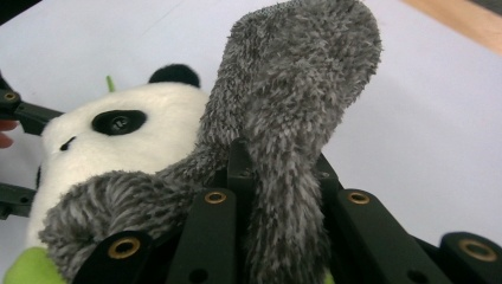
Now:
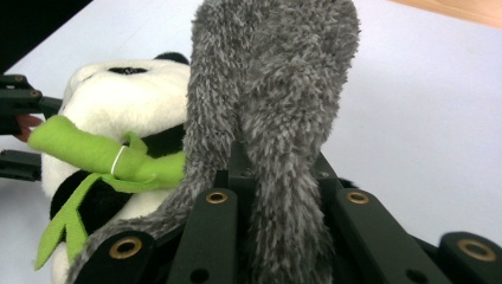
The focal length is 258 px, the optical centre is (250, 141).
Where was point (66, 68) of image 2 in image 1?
[80, 35]
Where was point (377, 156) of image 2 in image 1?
hidden
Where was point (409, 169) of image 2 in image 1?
hidden
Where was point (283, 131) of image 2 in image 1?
moved
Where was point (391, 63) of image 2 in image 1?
[478, 124]
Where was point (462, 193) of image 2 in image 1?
out of view
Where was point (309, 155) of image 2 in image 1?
on the gripper
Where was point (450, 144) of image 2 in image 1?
out of view
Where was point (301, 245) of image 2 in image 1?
moved
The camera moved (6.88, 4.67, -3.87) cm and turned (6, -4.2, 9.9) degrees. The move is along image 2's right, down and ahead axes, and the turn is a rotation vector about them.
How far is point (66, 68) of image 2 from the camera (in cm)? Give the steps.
In image 1: (80, 35)
Lens distortion: small
Corrected for the turn = (80, 35) rotated by (-6, 4.2, -9.9) degrees = (98, 96)
Shift in x = 98 - 66 = 32 px
Pixels from centre = 98 - 250 = -152 px
Depth = (focal length * move right - pixels from centre * move ahead) / shift = (258 * 6.88 - (-152) * (-3.87)) / 32 = (1775.04 - 588.24) / 32 = 1186.8 / 32 = 37.1 cm
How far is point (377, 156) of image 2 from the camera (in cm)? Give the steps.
In image 1: hidden, so can't triangulate
Estimated depth ~ 20.4 cm
